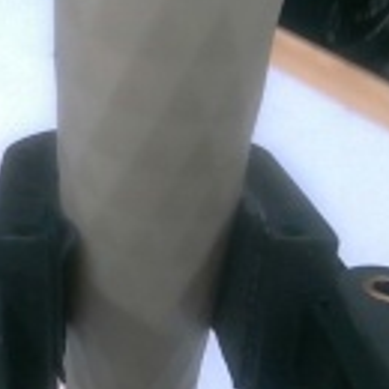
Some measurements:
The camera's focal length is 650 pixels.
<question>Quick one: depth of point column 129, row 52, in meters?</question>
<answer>Its depth is about 0.06 meters.</answer>
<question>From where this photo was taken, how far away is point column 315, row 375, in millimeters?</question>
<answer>82 millimeters.</answer>
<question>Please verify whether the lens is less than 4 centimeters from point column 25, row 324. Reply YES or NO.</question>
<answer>NO</answer>
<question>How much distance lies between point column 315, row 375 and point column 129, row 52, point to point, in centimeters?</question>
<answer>Best guess: 4 centimeters.</answer>
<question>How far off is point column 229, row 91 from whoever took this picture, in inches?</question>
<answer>About 3 inches.</answer>
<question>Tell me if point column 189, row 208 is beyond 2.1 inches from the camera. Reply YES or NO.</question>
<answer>YES</answer>
